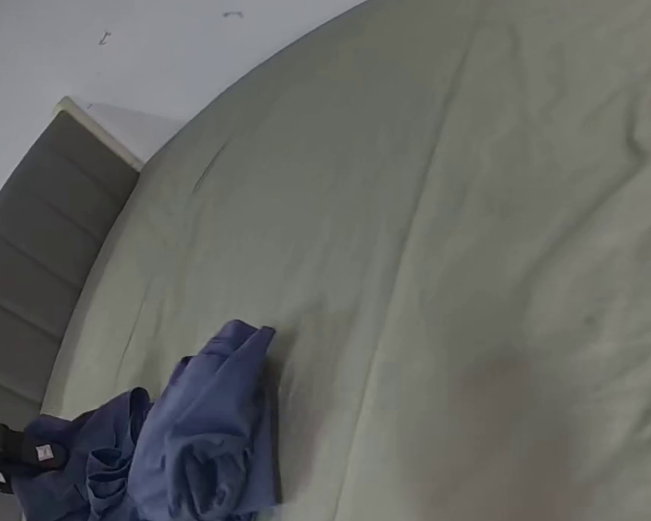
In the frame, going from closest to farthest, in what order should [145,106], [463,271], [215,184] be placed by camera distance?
1. [463,271]
2. [215,184]
3. [145,106]

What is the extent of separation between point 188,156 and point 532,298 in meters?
0.898

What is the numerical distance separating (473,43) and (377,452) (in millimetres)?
477

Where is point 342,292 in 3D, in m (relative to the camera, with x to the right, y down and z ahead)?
(0.013, 0.024, 0.335)

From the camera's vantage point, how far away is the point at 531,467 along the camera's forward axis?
17.3cm

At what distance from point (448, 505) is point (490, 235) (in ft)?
0.580

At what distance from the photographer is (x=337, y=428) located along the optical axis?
0.869 feet

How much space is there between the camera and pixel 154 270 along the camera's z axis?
0.671 meters

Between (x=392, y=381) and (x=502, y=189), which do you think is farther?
(x=502, y=189)

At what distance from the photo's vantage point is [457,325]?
0.821 ft

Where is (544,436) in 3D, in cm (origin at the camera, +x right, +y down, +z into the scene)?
(10.6, 8.6, 17.8)

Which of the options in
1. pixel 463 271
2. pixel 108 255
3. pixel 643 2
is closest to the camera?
pixel 463 271

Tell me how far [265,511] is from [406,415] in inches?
5.01

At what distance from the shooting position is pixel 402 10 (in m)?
0.731

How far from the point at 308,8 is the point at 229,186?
0.659 m

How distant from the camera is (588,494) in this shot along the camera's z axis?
147 millimetres

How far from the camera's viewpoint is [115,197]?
128.5 centimetres

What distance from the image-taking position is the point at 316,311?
34.3cm

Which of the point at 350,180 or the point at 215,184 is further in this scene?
the point at 215,184

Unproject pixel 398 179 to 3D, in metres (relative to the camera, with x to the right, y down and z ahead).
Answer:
(0.062, -0.073, 0.379)

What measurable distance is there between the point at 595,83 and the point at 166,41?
1159 millimetres

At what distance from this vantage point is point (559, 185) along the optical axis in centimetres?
26.6

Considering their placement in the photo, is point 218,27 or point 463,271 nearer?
point 463,271
